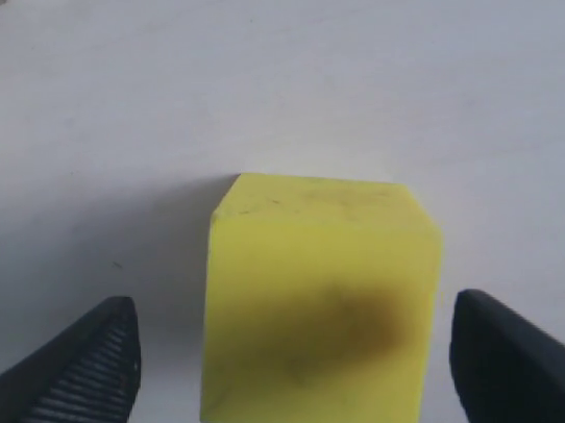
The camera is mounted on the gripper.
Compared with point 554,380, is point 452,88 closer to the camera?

no

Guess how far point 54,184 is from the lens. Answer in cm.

approx. 19.6 cm

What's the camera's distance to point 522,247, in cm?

approx. 19.3 cm

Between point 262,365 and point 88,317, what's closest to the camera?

point 88,317

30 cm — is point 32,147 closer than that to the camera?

yes

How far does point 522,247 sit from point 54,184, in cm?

approx. 17.7 cm

